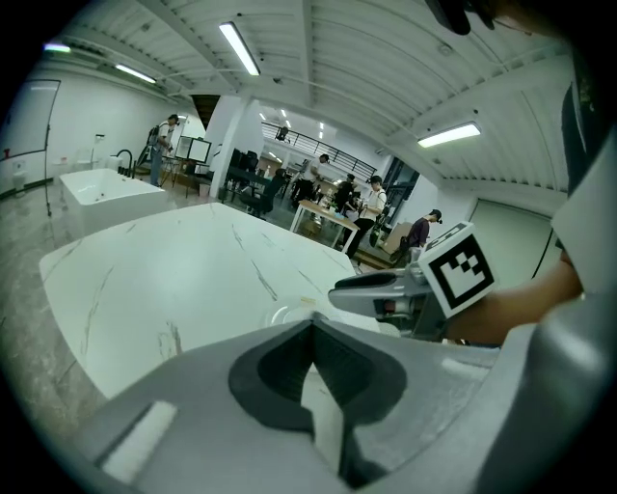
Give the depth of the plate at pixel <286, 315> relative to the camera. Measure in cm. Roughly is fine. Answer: 24cm
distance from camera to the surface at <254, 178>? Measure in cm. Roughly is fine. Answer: 280cm
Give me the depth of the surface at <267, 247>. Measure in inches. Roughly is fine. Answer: 18in
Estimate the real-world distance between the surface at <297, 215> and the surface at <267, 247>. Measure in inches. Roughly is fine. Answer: 69in
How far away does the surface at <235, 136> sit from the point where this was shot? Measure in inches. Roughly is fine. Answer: 113in
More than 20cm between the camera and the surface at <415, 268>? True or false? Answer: False
